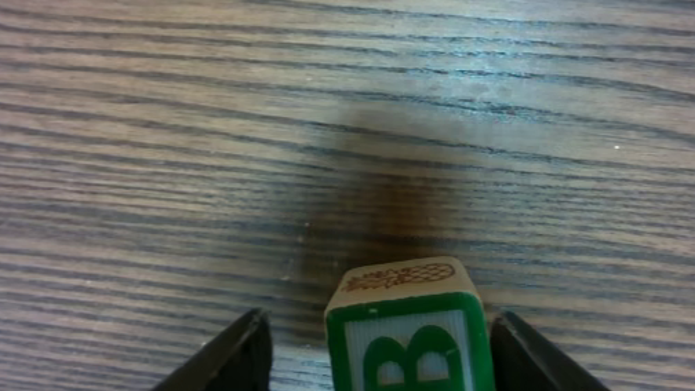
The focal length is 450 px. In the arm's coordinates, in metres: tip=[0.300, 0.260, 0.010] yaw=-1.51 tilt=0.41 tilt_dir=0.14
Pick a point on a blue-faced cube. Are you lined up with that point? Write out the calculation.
Blue-faced cube: at (411, 358)
Spot straight below the gripper: (377, 335)
Offset right in the image: about 0.006 m
Offset up in the image: about 0.002 m
Image right, in the arm's axes = (cos(yaw), sin(yaw)) = (cos(-1.51), sin(-1.51)) = (0.061, -0.998)
Image up, in the arm's axes = (-sin(yaw), cos(yaw)) = (0.998, 0.061)
Move = offset right * image right + offset up * image up = 0.006 * (0.061, -0.998) + 0.002 * (0.998, 0.061) = (0.002, -0.006) m
Goal = tip + move = (0.300, 0.260) + (0.002, -0.006) = (0.302, 0.254) m
Length of the move = sqrt(0.002^2 + (-0.006)^2) = 0.006 m
Lined up (within 0.02 m)? 0.006 < 0.02, so yes
